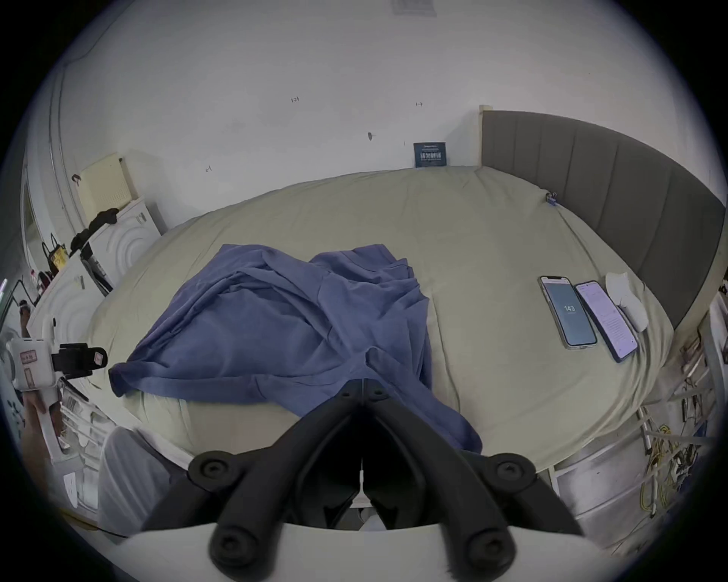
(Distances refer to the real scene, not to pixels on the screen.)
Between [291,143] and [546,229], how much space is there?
3.881 ft

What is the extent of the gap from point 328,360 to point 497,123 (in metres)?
1.146

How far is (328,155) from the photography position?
0.991 metres

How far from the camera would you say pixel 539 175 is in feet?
1.659

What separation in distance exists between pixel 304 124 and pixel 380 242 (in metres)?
0.947

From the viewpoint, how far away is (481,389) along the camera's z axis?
0.647ft

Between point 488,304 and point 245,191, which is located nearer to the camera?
point 488,304

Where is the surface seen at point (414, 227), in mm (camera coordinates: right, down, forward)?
(112, -144, 460)

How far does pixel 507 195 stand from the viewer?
53.3cm

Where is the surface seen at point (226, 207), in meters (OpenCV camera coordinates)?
(-0.770, -0.465, 0.985)

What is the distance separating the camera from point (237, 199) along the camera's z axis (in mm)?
1132

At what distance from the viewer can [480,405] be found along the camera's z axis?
0.606 feet

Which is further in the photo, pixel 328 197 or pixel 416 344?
pixel 328 197

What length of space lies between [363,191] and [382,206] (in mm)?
190

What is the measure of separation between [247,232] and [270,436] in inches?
23.56

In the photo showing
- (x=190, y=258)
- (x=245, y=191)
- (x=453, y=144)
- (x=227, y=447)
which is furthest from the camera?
(x=245, y=191)

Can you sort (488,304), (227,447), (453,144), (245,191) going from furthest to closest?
(245,191), (453,144), (488,304), (227,447)

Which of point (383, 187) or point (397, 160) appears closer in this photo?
point (383, 187)

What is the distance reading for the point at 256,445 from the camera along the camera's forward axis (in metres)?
0.173

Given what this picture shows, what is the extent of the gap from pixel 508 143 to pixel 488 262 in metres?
0.743

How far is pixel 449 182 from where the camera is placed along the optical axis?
2.237ft

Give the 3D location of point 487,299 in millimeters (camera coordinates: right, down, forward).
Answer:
(183, 12, 286)

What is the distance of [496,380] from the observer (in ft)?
0.658
